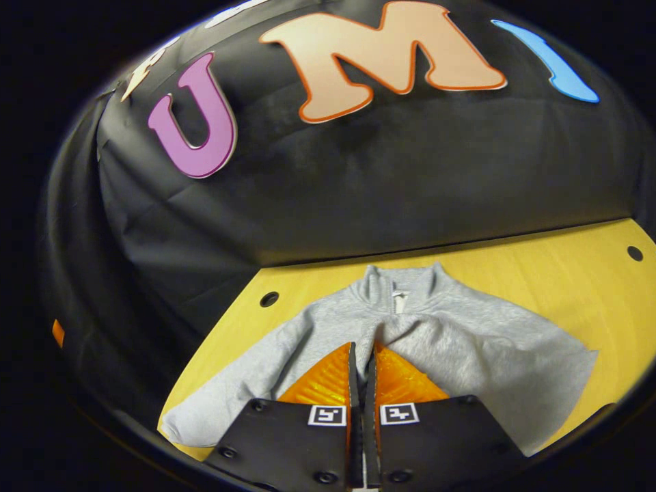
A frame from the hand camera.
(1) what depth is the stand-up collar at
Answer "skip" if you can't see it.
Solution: 38.3cm.
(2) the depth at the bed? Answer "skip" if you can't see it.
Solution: skip
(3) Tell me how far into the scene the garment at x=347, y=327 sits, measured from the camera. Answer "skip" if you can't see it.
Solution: 32.5cm.
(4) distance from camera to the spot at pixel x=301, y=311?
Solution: 37.6cm.
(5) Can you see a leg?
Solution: No.
